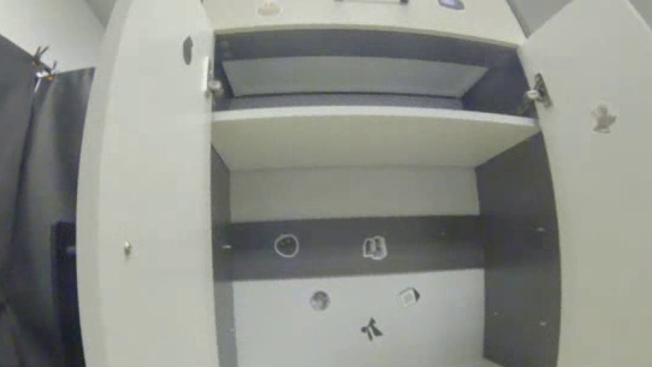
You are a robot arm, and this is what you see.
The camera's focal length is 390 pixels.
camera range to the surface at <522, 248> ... 59 cm.
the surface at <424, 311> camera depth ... 71 cm.
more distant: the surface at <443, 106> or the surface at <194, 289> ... The surface at <443, 106>.
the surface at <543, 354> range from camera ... 49 cm.
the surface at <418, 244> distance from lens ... 74 cm.
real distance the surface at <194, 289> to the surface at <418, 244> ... 50 cm.
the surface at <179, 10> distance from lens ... 36 cm.
